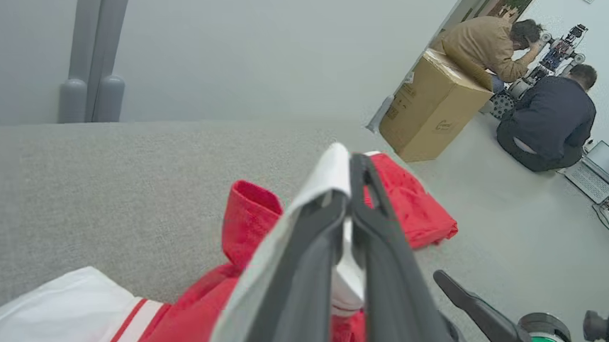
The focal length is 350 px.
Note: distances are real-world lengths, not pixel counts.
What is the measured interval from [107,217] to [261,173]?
18.0 centimetres

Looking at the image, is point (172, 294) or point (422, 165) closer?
point (172, 294)

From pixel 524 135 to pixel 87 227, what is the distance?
233.1cm

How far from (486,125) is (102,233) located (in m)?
2.652

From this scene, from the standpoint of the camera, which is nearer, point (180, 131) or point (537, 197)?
point (180, 131)

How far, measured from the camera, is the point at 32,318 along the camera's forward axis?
232 mm

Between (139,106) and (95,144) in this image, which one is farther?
(139,106)

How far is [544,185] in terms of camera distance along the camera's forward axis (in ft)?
6.902

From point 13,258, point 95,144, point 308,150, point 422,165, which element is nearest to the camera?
point 13,258

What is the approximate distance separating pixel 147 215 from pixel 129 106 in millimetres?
445

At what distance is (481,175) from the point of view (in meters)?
1.748

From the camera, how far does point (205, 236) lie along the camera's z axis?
1.181ft

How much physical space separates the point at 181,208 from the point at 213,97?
1.616 feet

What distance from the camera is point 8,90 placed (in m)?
0.565

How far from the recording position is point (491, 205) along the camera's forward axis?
1.548 m

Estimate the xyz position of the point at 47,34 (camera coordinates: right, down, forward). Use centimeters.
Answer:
(-39.1, -20.8, 53.5)

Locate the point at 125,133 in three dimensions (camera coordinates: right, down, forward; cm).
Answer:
(-20.4, -4.3, 41.2)

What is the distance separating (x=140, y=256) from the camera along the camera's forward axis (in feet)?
1.026

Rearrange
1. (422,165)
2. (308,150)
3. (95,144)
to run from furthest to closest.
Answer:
(422,165) → (308,150) → (95,144)

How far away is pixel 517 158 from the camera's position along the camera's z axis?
211.2cm

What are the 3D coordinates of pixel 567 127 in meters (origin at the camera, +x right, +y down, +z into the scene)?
(1.581, -0.255, 1.929)

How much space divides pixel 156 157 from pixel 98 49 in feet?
1.059

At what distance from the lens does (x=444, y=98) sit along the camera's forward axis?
1.251m
